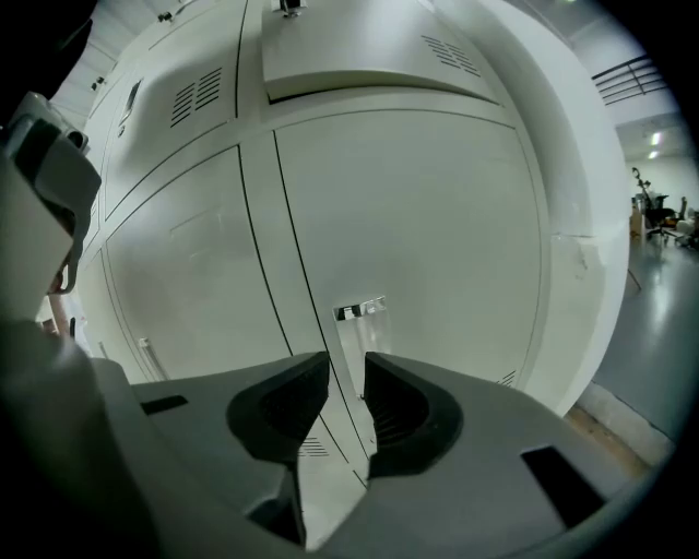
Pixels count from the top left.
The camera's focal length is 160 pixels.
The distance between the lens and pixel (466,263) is 12 centimetres.
